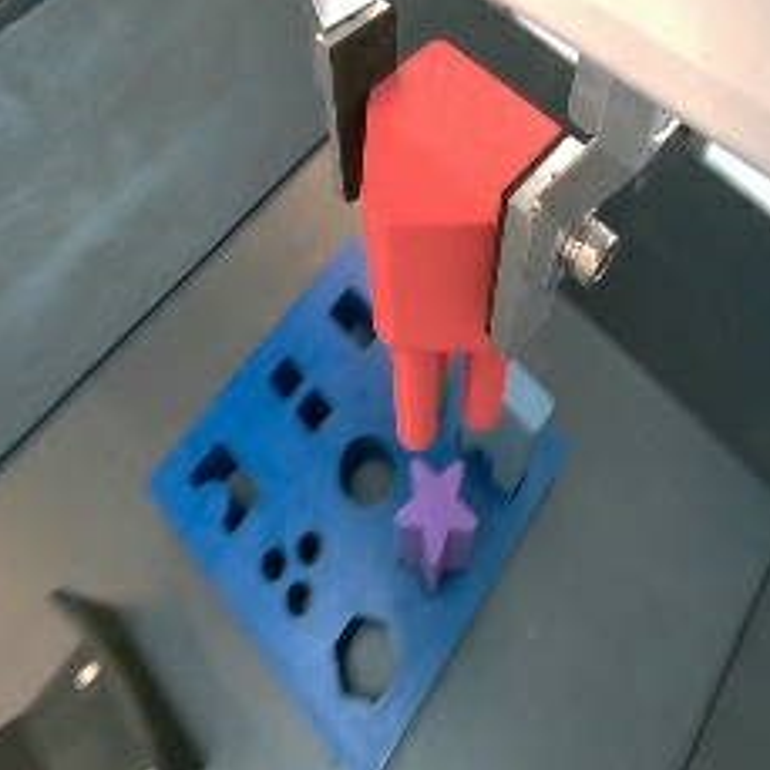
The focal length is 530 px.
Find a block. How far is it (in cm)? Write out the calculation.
Location: (435, 529)
Edges: (399, 514), (471, 535)
Span in pixels = sqrt((471 - 399)^2 + (535 - 514)^2) = 75 px
Physical span: about 4.0 cm
Distance from the camera = focal length * physical span / span in pixels = 530 * 4.0 / 75 = 28.3 cm
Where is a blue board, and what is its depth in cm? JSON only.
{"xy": [247, 522], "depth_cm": 38.1}
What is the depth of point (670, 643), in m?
0.390
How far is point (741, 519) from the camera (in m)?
0.421
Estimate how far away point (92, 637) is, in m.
0.348
